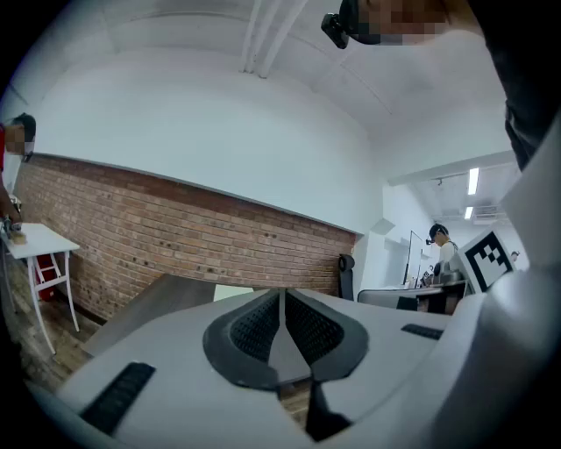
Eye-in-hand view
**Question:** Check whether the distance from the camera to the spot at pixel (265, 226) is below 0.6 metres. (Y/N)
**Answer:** N.

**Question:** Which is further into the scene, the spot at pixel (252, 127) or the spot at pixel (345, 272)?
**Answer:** spot at pixel (345, 272)

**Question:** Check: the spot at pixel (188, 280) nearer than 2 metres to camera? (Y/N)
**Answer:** Y.

